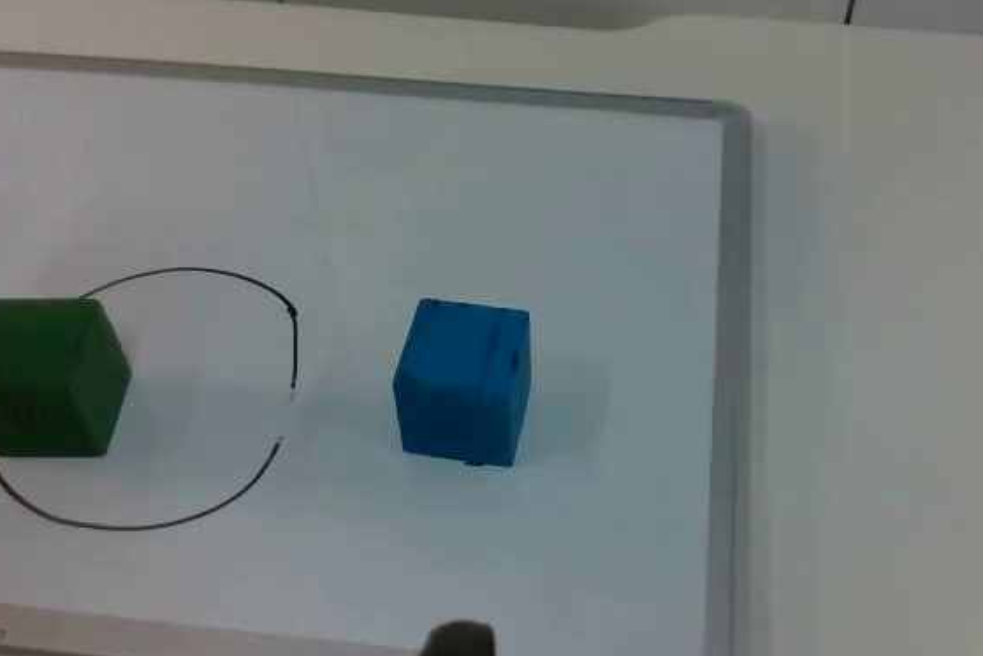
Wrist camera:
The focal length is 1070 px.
To get the green cube at 53,359 over to the blue cube at 463,377, would it have to go right or left in the image?
right
Does the blue cube at 463,377 measure under 4 cm across? Answer yes or no.
no
